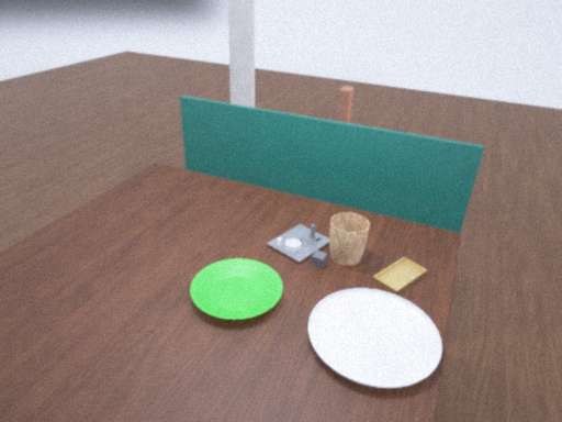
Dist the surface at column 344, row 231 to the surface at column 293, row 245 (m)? 0.147 m
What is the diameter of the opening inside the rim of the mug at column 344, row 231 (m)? 0.092 m
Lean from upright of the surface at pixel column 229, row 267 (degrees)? 65 deg
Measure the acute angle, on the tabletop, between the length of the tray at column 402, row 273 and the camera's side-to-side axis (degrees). 41 deg
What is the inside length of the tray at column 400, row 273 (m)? 0.117 m
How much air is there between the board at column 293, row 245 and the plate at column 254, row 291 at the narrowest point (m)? 0.080 m
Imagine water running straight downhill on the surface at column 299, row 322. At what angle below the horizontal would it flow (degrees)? 0 deg
